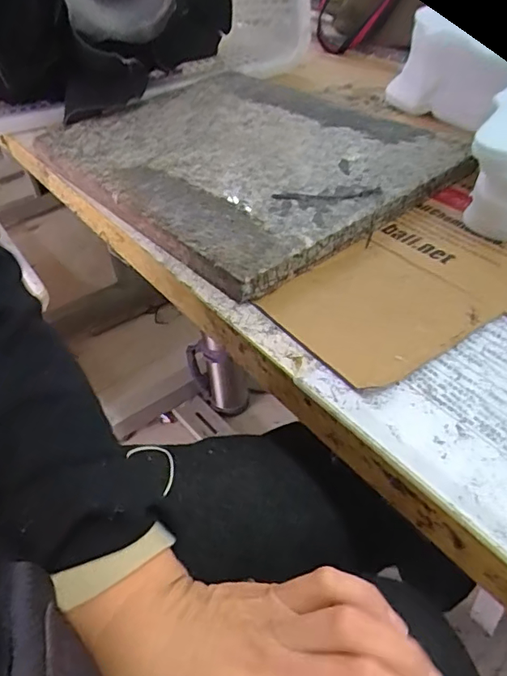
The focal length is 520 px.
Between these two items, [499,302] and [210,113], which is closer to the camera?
[499,302]

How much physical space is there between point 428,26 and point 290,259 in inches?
14.35

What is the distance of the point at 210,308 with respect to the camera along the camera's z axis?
401mm

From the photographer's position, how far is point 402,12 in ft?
2.29

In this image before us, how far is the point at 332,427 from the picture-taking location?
0.32 meters

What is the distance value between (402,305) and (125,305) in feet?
4.40

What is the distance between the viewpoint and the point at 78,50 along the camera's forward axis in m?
0.59

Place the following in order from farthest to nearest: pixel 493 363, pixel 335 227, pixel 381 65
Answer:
pixel 381 65 → pixel 335 227 → pixel 493 363

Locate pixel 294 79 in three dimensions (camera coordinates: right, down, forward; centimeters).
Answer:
(5.9, -37.0, 74.8)

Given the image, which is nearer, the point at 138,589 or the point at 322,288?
the point at 138,589

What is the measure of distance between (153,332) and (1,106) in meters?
0.93

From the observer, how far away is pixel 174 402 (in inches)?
50.45

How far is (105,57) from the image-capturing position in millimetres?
601

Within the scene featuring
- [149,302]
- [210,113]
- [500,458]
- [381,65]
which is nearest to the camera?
[500,458]

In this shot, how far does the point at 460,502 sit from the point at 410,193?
0.29 m

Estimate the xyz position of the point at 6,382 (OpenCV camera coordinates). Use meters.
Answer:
(-0.129, 0.023, 0.272)

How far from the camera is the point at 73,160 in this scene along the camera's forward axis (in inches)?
21.85

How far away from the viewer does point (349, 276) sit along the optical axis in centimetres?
40.7

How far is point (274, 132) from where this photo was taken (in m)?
0.56

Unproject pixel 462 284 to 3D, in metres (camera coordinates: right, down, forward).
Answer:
(0.155, -0.039, 0.386)

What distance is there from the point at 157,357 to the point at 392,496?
53.03 inches

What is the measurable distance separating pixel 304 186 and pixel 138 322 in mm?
1222

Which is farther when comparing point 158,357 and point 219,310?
point 158,357
